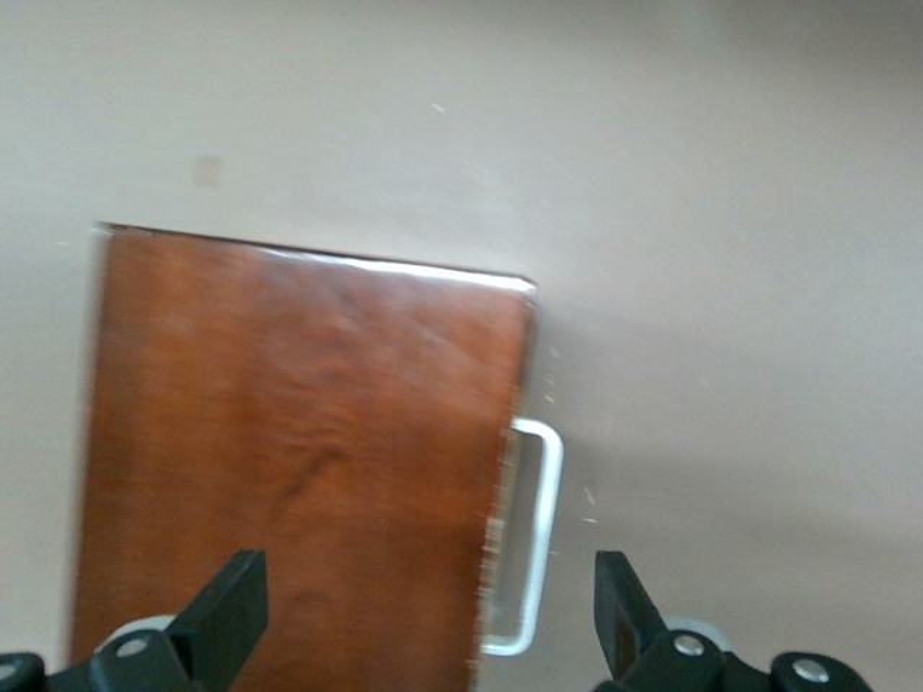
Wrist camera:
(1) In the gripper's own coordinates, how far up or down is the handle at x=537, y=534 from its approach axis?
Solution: 5.7 inches down
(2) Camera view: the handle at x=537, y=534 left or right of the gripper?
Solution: Right
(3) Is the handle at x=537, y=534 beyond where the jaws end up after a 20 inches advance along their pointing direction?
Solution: No
